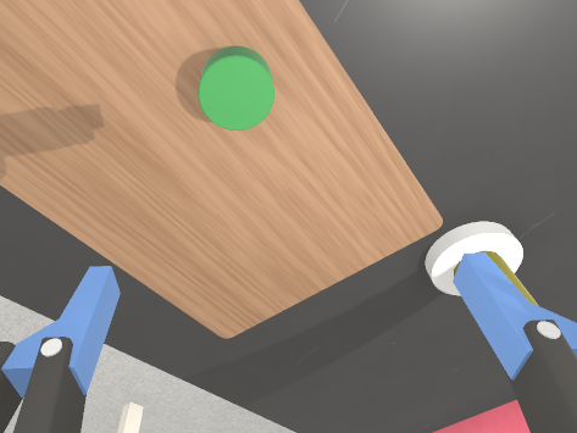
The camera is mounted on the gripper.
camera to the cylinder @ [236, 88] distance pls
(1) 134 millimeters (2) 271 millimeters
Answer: 2
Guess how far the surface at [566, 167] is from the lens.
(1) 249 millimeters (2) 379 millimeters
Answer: 2
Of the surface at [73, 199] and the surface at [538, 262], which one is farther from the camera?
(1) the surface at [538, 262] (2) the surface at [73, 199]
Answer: 1
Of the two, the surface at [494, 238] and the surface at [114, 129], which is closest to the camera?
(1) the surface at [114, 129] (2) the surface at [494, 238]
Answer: 1
